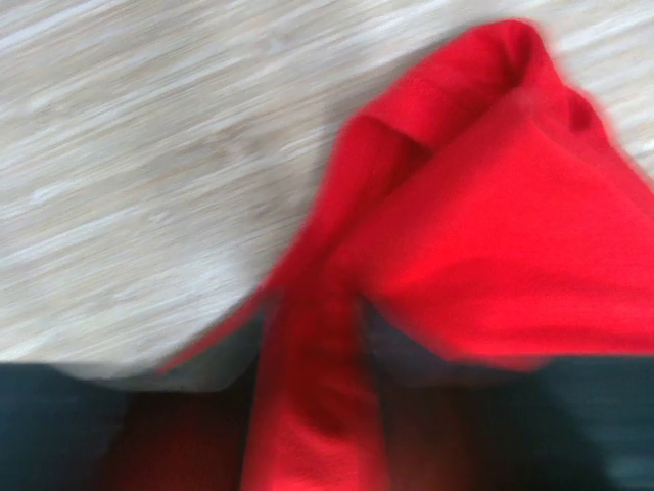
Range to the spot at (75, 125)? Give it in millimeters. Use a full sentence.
Along the camera's viewing axis, the spot at (75, 125) is 133mm out.

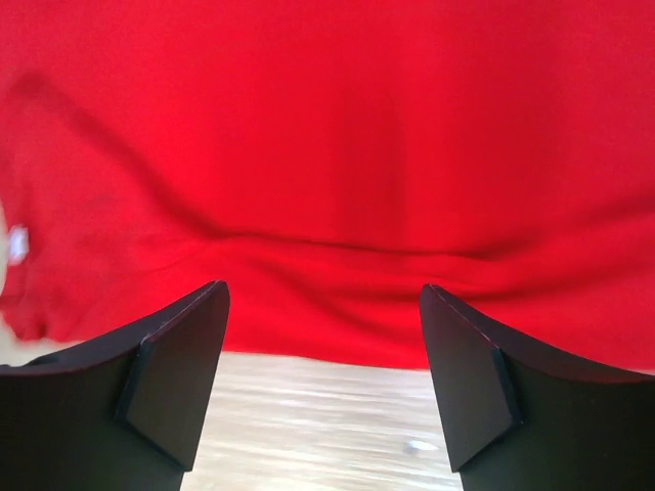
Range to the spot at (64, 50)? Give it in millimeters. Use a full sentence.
Along the camera's viewing axis, the spot at (64, 50) is 347mm out.

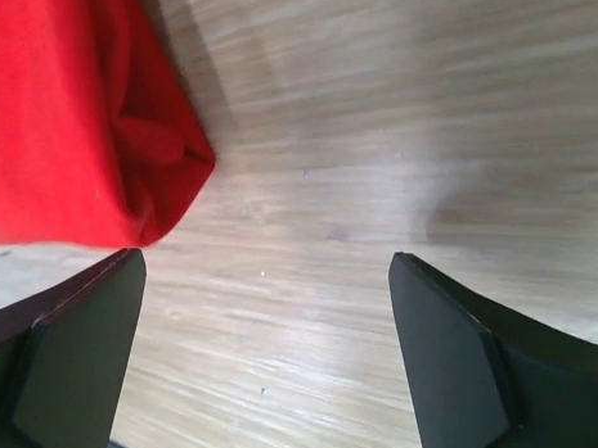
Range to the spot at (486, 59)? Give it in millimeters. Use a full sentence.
Along the camera's viewing axis, the spot at (486, 59) is 120mm out.

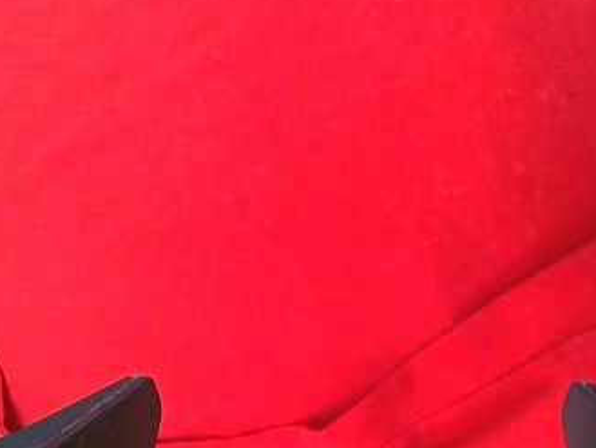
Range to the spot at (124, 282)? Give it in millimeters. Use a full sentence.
Along the camera's viewing axis, the spot at (124, 282) is 351mm out.

